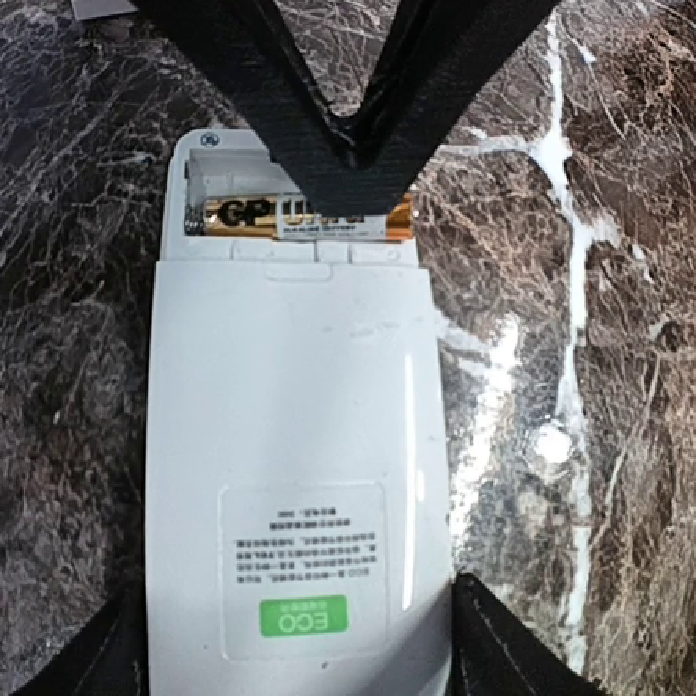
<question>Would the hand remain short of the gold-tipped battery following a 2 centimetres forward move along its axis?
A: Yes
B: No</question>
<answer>A</answer>
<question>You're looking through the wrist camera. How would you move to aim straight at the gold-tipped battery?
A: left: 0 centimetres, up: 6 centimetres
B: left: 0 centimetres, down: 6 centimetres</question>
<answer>A</answer>
